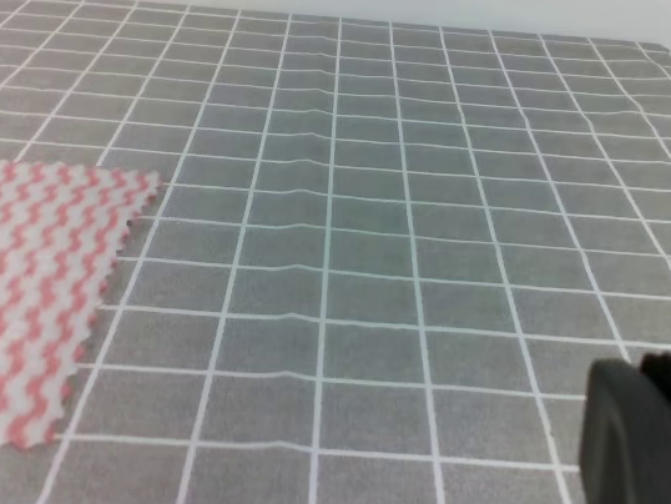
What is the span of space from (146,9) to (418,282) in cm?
49.6

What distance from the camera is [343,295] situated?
0.417 m

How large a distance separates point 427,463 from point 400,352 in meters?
0.070

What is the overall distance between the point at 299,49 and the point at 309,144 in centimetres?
19.6

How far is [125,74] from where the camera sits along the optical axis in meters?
0.639

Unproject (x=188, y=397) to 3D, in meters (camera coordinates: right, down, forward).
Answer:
(-0.066, 0.066, 0.345)

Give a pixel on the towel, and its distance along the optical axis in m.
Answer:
(25, 275), 0.407 m

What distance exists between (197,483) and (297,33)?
551 millimetres

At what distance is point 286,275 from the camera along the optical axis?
1.404 ft

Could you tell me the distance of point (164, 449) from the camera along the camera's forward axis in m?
0.320

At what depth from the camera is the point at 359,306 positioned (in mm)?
409

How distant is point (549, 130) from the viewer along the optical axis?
2.047ft

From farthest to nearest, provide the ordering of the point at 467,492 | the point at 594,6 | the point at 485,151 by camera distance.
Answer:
the point at 594,6, the point at 485,151, the point at 467,492

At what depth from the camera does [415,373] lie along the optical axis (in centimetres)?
37.0

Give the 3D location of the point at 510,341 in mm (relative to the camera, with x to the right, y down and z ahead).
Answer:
(92, 47, 397)

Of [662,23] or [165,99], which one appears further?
[662,23]

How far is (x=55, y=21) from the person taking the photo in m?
0.722

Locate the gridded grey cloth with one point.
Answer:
(430,186)
